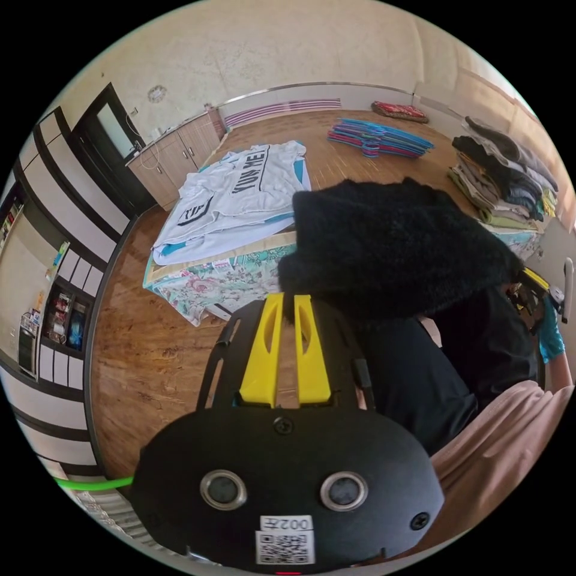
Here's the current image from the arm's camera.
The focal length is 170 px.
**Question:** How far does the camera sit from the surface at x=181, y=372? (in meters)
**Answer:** The depth is 0.839 m.

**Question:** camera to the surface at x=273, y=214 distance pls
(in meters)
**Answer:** Its depth is about 0.411 m.

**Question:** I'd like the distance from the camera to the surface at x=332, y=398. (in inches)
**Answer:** I'd say 2.3 in.

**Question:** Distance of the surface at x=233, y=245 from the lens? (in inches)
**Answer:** Depth: 15.7 in.

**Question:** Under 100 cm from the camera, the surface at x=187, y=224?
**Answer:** Yep

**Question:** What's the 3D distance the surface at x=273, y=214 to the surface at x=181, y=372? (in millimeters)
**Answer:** Just about 1021 mm.

